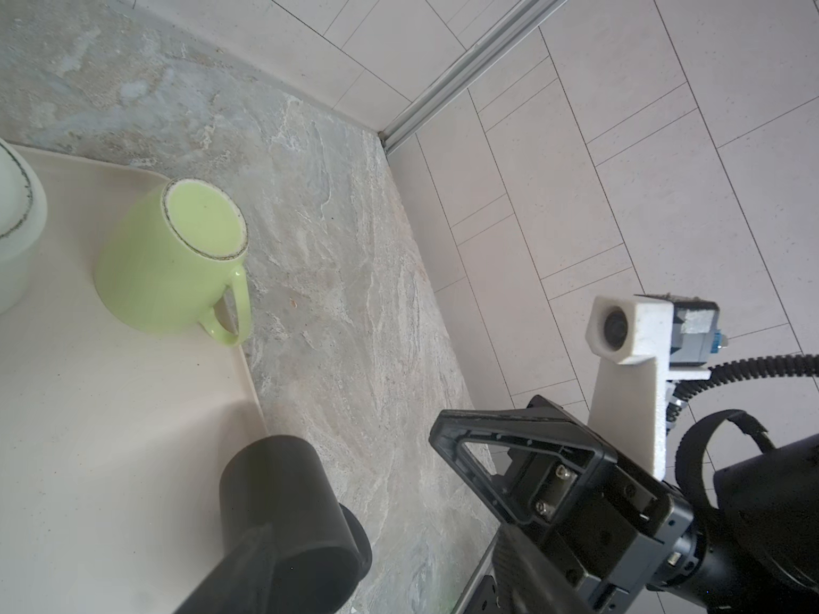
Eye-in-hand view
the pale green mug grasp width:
3.7 inches
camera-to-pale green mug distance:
8.8 inches
